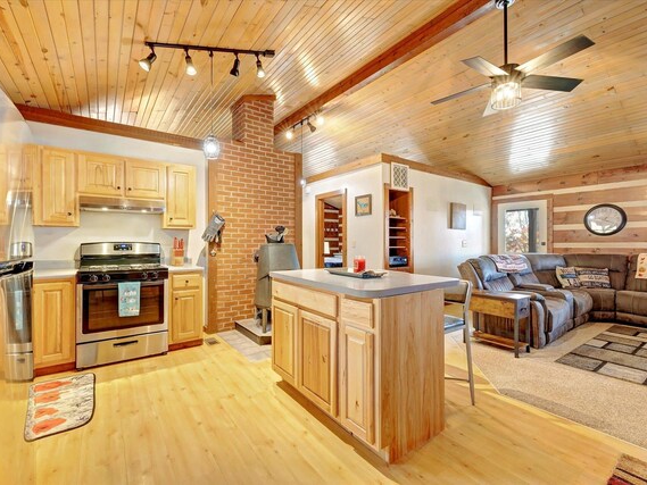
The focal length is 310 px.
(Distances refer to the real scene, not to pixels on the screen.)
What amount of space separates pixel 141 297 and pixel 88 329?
1.71ft

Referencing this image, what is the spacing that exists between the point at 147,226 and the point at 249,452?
2.95 meters

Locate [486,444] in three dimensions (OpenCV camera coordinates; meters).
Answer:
(0.99, 1.24, 1.89)

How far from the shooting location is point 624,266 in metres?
4.92

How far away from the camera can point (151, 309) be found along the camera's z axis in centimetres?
323

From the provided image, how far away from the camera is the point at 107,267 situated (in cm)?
319

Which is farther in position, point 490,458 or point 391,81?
point 391,81

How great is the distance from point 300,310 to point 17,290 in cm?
152

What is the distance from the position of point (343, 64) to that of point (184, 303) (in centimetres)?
333

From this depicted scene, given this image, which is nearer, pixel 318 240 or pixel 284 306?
pixel 284 306

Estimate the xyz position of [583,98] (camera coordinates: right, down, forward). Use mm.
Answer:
(3302, -1832, 3931)

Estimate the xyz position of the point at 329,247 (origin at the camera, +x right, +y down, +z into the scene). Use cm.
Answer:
(13, 11, 735)

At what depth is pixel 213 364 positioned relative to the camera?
3108 millimetres

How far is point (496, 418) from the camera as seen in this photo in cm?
216

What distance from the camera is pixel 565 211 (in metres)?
5.97

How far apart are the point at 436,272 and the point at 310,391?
14.1 feet

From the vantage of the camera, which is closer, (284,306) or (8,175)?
(8,175)

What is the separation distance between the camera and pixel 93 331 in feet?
9.68

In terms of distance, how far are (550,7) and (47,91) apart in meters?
5.09

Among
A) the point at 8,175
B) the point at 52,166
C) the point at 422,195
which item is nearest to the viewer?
the point at 8,175

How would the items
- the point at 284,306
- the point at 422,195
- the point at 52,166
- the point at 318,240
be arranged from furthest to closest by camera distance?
the point at 318,240 → the point at 422,195 → the point at 52,166 → the point at 284,306

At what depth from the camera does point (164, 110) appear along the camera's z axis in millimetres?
4392

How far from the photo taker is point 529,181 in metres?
6.41
